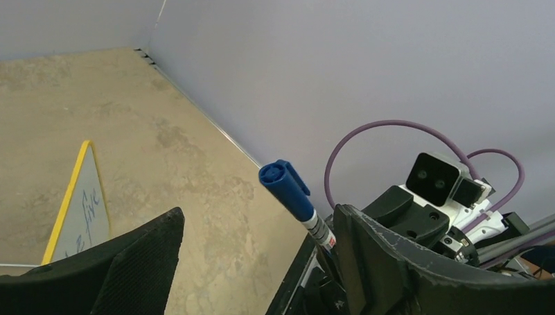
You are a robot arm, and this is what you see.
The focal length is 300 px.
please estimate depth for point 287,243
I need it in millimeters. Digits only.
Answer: 696
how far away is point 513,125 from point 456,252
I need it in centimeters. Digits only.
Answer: 48.7
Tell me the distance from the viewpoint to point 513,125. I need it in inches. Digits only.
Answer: 22.6
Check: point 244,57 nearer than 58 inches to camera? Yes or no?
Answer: Yes.
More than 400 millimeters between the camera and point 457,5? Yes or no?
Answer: Yes.
